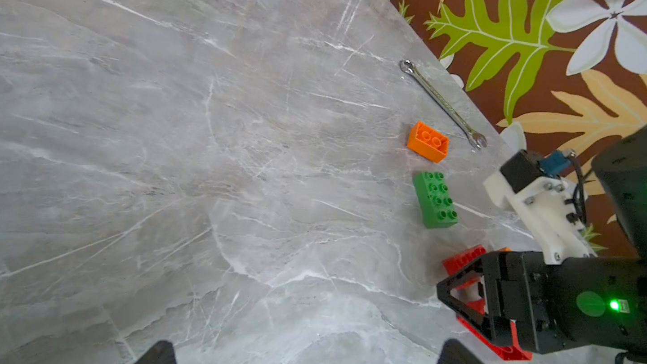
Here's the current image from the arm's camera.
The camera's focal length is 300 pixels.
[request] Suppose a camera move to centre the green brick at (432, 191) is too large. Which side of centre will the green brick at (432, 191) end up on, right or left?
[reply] left
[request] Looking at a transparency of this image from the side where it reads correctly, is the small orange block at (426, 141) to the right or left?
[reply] right
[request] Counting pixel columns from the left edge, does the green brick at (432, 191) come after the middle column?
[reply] yes
